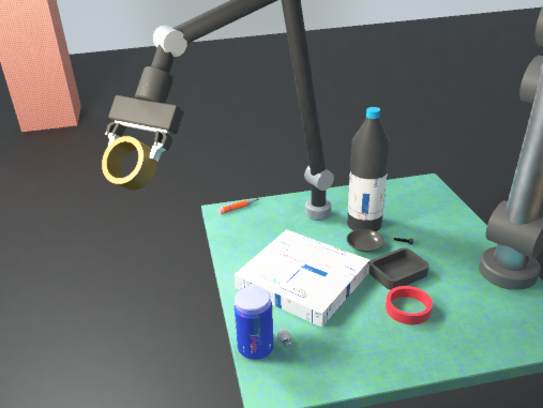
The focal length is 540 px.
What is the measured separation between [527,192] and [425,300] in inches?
11.47

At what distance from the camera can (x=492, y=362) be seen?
1010 mm

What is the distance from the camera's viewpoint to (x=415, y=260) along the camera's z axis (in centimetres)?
125.3

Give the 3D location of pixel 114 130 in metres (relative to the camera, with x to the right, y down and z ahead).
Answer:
(-0.321, -0.150, 1.102)

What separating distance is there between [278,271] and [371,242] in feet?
0.893

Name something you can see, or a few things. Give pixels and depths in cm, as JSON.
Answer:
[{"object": "bowl", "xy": [364, 240], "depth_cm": 134.1}, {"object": "tray", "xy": [398, 268], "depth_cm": 124.7}, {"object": "bottle", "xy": [368, 174], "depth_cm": 128.5}]

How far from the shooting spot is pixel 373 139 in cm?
125.0

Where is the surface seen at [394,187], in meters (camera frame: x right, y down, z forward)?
(0.349, -0.045, 1.561)

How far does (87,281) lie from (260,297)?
150.2 centimetres

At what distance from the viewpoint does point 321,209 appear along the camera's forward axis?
1.411 metres

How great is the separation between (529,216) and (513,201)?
0.138 feet

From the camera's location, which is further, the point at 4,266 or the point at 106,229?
the point at 106,229

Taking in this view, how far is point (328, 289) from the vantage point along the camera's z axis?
3.726 feet

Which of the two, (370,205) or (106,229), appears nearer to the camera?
(370,205)

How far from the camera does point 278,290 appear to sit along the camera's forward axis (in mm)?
1136

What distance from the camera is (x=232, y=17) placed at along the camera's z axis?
110.3cm

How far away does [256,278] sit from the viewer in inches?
46.10
